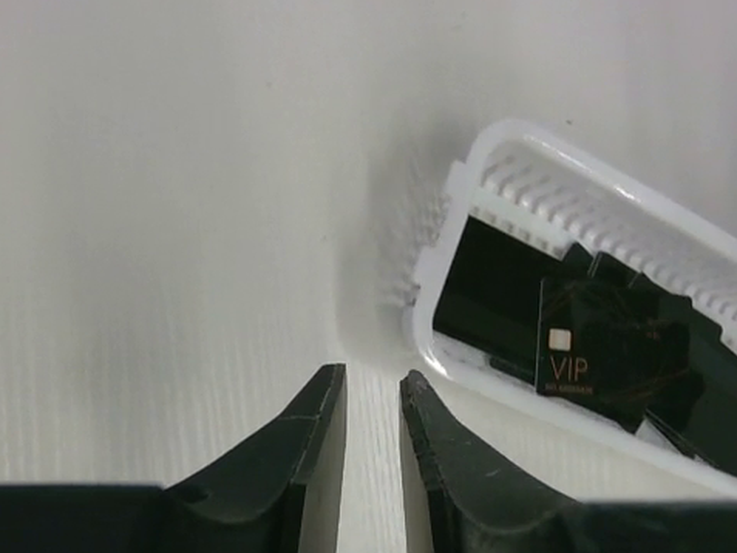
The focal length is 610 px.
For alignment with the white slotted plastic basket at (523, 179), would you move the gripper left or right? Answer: Looks like right.
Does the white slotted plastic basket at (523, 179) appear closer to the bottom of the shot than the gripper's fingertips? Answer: No.
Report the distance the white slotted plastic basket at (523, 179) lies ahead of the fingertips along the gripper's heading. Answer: Something like 13.7 centimetres.
